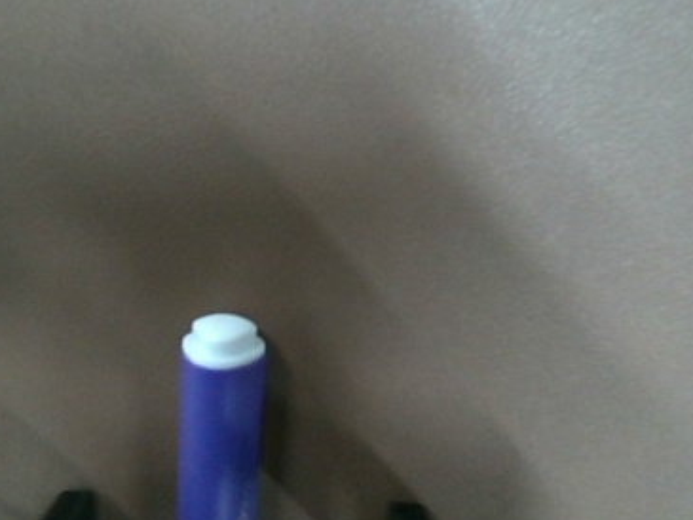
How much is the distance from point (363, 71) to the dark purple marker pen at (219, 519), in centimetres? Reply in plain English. The dark purple marker pen at (219, 519) lies at a distance from point (363, 71) of about 8.1 centimeters.
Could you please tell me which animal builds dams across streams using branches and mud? The beaver.
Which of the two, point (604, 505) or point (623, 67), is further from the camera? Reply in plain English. As for point (604, 505) and point (623, 67), the farther away is point (604, 505).
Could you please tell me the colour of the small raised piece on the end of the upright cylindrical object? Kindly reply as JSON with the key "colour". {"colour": "white"}
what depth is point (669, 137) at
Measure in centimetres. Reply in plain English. Relative to the camera, point (669, 137) sits at a depth of 12.5 centimeters.
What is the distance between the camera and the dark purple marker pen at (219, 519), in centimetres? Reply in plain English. From where the picture was taken, the dark purple marker pen at (219, 519) is about 12.9 centimeters away.
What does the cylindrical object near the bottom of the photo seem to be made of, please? It seems to be made of plastic.
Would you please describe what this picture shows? The picture shows part of a marker-like object on a plain, shadowed greyish-brown surface, with two small dark shapes at the bottom edge.
